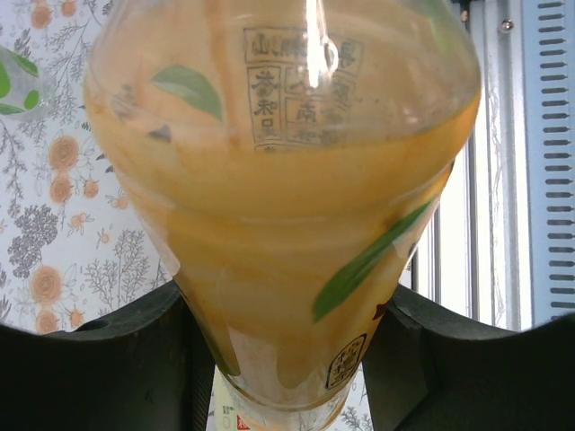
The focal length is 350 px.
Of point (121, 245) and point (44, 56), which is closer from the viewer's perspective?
point (121, 245)

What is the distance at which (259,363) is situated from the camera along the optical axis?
87 millimetres

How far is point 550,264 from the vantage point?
0.282 m

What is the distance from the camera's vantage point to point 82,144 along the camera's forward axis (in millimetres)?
389

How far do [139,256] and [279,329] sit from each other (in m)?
0.320

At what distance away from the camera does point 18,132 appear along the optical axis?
16.12 inches

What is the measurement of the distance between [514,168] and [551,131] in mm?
43

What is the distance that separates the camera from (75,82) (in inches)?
15.71

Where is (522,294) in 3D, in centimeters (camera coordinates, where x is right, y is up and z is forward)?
(19.5, -6.4, 28.4)

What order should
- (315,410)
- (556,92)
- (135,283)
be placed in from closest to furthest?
(315,410) → (556,92) → (135,283)

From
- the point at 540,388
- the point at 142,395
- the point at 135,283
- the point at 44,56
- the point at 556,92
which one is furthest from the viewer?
the point at 44,56

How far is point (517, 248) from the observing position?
28.8cm

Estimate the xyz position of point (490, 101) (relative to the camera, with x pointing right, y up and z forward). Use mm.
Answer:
(180, 100, 303)

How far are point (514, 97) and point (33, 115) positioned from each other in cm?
50.1

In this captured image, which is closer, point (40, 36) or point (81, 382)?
point (81, 382)

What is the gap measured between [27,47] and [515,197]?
55.1cm

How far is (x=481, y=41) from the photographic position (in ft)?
1.015

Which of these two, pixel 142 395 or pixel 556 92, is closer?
pixel 142 395

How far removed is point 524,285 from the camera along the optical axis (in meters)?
0.285

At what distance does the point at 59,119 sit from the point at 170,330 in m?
0.414

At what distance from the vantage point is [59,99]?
1.316 ft

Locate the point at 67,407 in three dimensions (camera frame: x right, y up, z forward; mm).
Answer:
(-29, -26, 47)

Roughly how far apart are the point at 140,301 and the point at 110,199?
32.4cm
